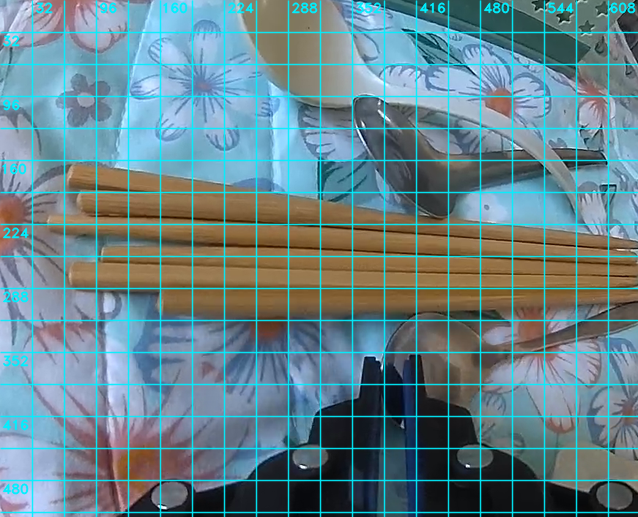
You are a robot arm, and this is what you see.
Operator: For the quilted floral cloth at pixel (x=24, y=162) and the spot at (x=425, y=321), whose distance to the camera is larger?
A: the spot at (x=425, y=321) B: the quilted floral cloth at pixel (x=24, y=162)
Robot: A
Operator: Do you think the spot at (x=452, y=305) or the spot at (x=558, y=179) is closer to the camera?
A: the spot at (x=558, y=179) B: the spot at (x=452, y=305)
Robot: B
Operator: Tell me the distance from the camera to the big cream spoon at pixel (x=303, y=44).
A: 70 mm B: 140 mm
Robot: B
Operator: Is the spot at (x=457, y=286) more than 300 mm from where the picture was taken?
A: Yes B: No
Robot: B
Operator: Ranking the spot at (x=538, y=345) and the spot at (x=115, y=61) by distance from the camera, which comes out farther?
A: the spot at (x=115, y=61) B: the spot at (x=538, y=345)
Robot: B
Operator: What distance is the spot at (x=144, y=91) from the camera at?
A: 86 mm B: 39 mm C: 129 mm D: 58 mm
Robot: C
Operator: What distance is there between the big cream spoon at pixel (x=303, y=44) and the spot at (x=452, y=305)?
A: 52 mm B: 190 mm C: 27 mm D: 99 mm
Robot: D
